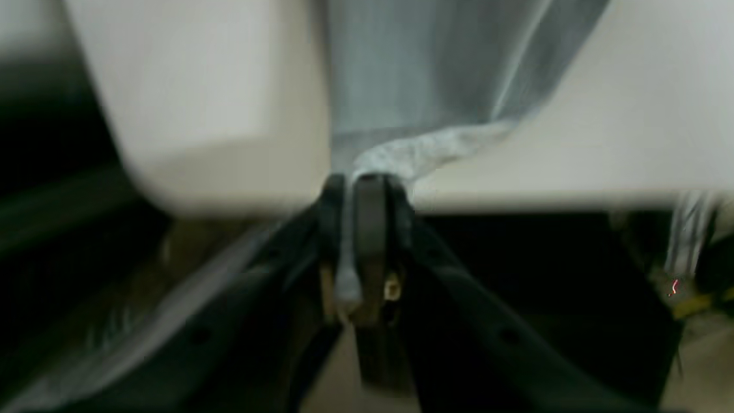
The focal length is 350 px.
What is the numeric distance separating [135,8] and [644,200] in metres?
0.332

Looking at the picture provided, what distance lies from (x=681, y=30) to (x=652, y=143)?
0.155 feet

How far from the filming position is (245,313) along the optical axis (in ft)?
0.217

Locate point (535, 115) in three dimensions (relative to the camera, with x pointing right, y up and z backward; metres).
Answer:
(0.083, 0.045, -0.179)

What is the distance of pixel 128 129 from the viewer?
0.909 ft

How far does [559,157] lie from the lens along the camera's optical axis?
0.183m

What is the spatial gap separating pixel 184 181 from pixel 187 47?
0.096 m

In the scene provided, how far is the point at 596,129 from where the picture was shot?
174mm

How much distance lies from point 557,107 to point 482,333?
151mm

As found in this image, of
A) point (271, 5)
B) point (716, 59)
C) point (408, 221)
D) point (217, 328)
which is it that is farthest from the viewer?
point (271, 5)

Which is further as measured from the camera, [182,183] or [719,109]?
[182,183]

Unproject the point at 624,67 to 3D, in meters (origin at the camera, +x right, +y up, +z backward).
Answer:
(0.115, 0.062, -0.162)

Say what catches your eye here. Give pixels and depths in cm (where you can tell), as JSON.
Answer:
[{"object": "table", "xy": [197, 112], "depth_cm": 25.2}, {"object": "t-shirt", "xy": [431, 65]}]

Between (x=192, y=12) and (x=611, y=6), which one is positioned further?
(x=192, y=12)

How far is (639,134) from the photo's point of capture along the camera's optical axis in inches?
6.64

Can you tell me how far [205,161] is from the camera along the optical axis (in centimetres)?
26.3

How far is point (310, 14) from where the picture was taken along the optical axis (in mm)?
203

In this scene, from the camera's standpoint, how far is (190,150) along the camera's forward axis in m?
0.264
